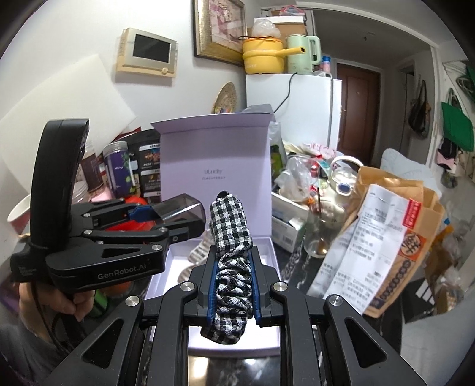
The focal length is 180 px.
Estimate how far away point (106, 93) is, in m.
0.322
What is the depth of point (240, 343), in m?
0.229
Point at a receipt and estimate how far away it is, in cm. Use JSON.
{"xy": [370, 255], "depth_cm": 20.0}
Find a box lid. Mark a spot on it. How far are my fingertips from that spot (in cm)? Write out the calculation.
Where the fingertips would meet: pixel (235, 253), depth ≈ 12.9 cm
Box lid: pixel (208, 154), depth ≈ 34.7 cm
Ahead = object depth − fingertip depth = 34.7 − 12.9 = 21.8 cm
Right of the fingertips ≈ -5.1 cm
Down from the fingertips ≈ -13.0 cm
Total distance = √(ahead² + right² + down²) = √(21.8² + (-5.1)² + (-13.0)²) = 25.9 cm
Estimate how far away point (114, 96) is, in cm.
34.4
